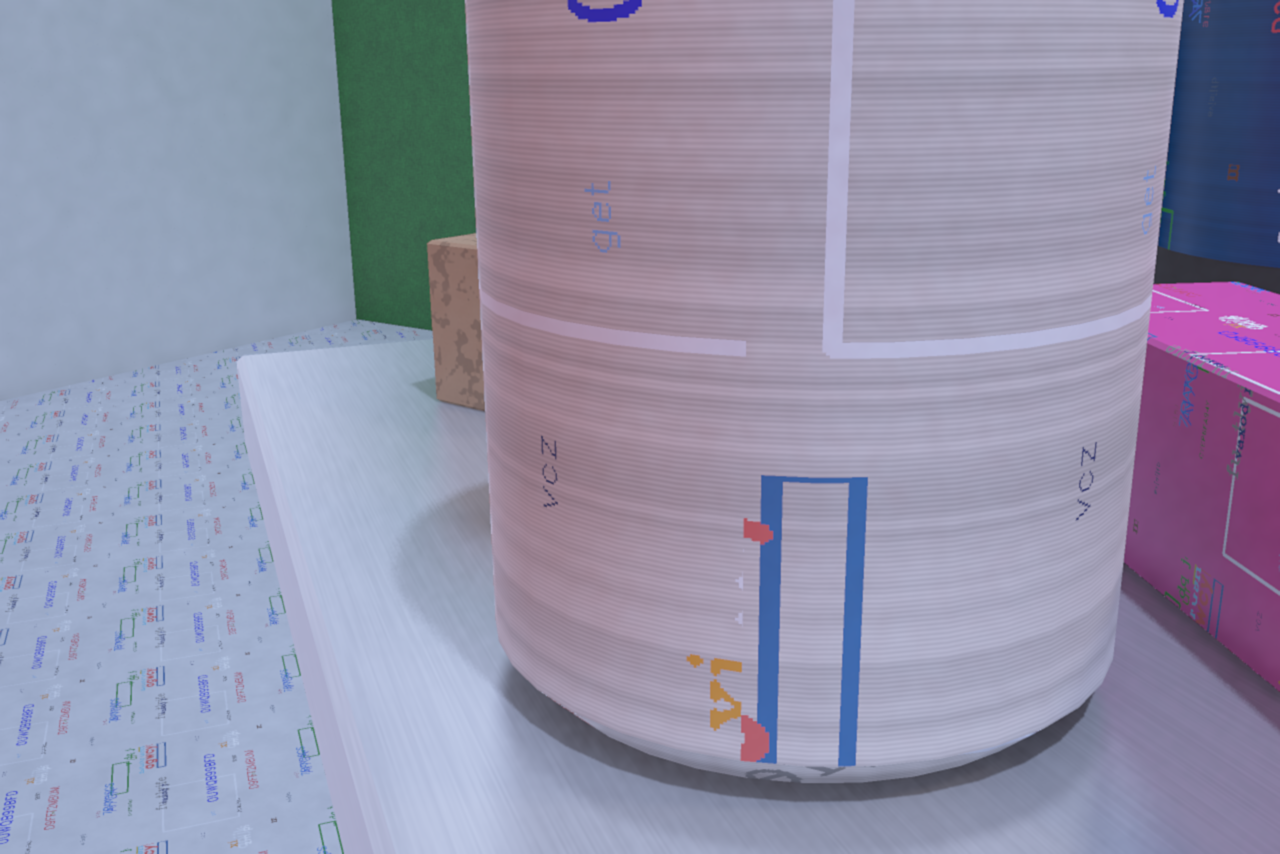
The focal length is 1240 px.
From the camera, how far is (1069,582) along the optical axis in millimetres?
147

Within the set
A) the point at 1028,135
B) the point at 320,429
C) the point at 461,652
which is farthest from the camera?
the point at 320,429

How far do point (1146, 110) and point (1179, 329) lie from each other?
0.266 feet

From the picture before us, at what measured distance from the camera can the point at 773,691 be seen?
141 millimetres

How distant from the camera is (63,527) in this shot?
2.49 m

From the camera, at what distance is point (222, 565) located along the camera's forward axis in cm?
228.8

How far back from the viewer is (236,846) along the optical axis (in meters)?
1.47

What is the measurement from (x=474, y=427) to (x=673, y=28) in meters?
0.18

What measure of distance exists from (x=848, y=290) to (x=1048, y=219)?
2.3cm

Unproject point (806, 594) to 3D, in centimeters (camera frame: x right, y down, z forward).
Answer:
(1.8, 1.8, 13.7)

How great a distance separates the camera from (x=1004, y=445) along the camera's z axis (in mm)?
135

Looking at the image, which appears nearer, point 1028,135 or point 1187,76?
point 1028,135

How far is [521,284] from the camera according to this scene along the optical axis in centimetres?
14.6

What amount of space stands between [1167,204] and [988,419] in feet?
0.61

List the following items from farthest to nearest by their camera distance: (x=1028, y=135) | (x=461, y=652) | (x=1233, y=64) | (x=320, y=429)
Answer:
1. (x=320, y=429)
2. (x=1233, y=64)
3. (x=461, y=652)
4. (x=1028, y=135)

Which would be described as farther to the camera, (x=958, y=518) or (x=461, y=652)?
(x=461, y=652)

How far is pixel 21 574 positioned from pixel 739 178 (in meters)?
2.44

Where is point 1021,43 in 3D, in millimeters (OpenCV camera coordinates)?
(38, -38, 123)

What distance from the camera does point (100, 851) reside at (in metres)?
1.46

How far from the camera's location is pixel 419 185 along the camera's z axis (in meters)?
4.13

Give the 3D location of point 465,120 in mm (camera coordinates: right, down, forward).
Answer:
(-556, -976, 3947)

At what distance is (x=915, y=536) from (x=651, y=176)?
0.05 m
